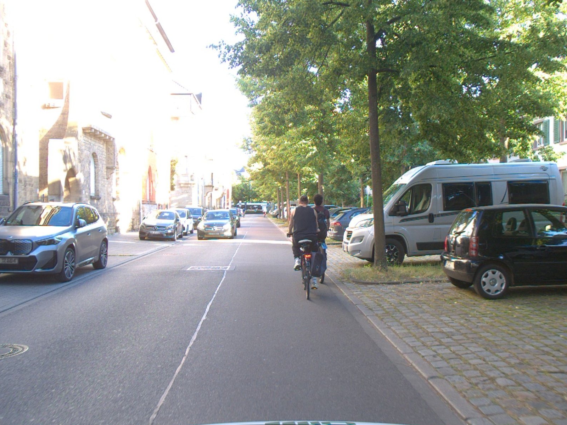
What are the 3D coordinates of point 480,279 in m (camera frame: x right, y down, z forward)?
(3.16, 1.02, 9.22)

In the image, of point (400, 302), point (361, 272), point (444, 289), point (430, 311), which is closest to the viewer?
point (430, 311)

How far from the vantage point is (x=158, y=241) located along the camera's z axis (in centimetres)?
2647

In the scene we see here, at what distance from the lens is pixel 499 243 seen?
9212 millimetres

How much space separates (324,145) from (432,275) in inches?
496

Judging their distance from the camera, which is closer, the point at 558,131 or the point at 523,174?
the point at 523,174

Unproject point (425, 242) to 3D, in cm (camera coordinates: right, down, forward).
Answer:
(347, 70, 1401)

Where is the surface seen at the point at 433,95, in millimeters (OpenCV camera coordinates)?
(2973, -2212, 11323)

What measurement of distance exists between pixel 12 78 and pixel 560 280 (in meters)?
16.7

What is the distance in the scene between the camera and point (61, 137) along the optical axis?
83.9 feet

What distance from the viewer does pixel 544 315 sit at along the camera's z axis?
7536 millimetres

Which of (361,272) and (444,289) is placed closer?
(444,289)

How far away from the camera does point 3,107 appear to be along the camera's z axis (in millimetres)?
17562

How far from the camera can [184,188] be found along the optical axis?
222 ft

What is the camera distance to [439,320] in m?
7.48

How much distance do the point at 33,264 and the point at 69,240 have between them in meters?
0.88

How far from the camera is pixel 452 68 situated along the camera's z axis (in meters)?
12.9

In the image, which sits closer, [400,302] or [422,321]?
[422,321]

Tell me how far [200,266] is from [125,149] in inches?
775

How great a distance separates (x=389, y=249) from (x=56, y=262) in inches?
299

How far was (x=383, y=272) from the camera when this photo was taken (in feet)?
39.1

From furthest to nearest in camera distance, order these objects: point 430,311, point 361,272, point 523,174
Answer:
point 523,174, point 361,272, point 430,311

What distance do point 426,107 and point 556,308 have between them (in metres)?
4.59
